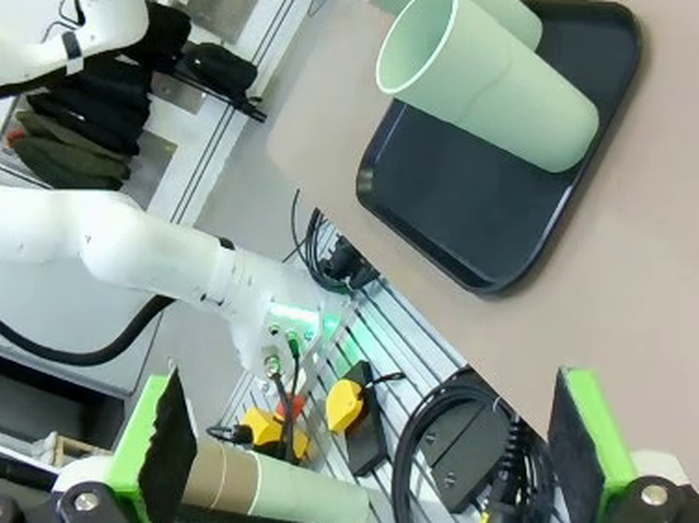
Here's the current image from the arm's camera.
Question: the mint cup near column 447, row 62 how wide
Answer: 0.072 m

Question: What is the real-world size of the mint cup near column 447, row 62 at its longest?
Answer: 0.172 m

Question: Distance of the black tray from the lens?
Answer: 0.587 m

